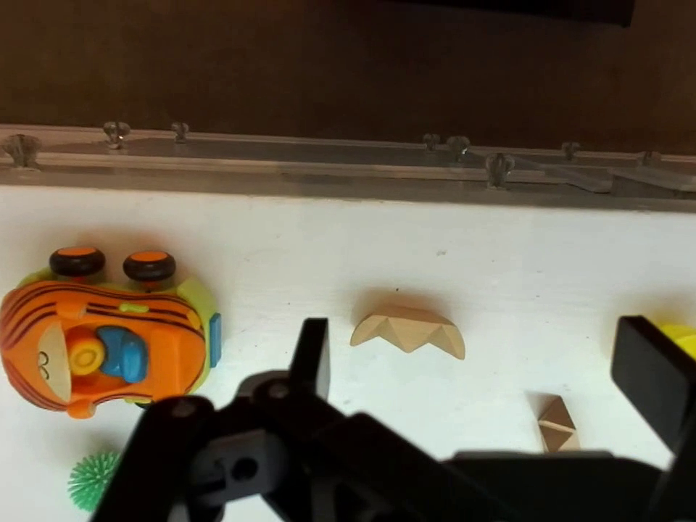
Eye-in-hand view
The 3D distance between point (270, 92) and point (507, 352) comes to 36.4 inches.
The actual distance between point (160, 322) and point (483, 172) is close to 13.6 inches.
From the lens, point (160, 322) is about 12.0 inches away.
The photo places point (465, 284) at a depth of 13.7 inches.
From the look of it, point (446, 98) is 44.5 inches from the camera.
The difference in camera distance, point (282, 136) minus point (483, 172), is 25.4 inches.
